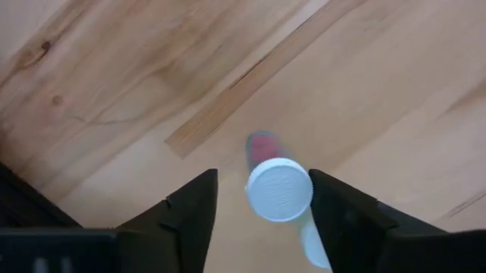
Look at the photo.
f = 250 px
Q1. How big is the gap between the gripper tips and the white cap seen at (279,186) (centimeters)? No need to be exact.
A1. 1 cm

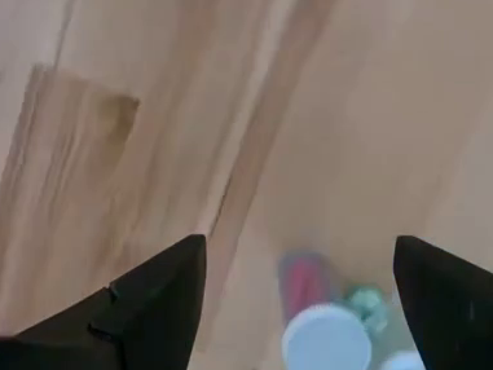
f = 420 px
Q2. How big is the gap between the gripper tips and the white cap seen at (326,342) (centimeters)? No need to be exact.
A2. 3 cm

